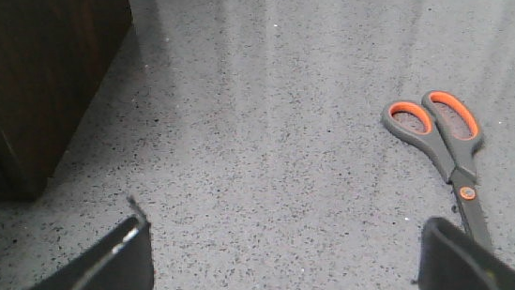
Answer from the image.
Q: Which way is the scissors from the fingertips, left or right, and how far (inches)? A rough figure will do.
A: Right by 5 inches
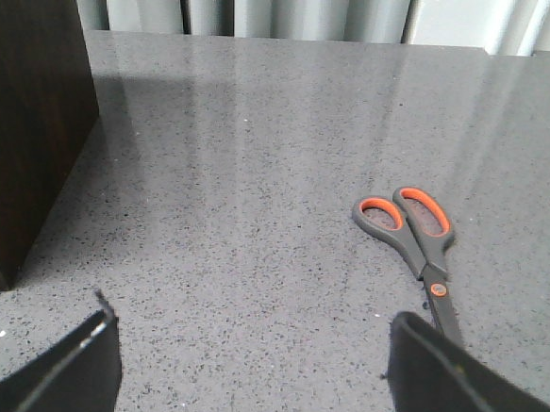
Q: Which way is the scissors from the fingertips, left or right, and how far (inches)? A rough figure will do.
A: Right by 5 inches
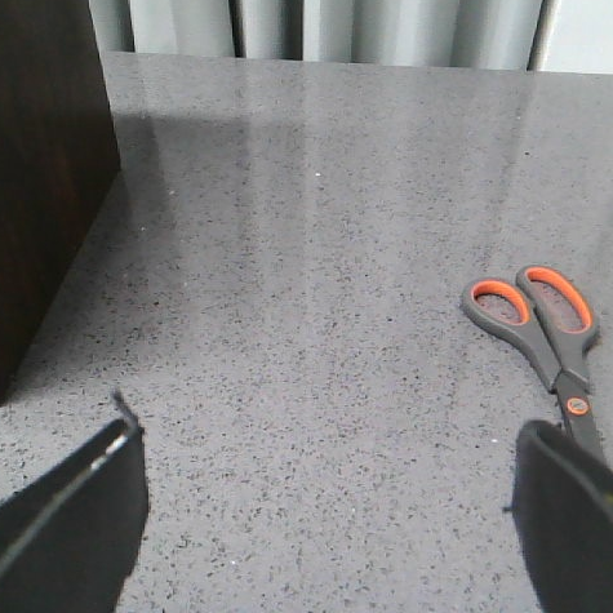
Q: Which way is the scissors from the fingertips, left or right, and how far (inches)? A rough figure will do.
A: Right by 5 inches
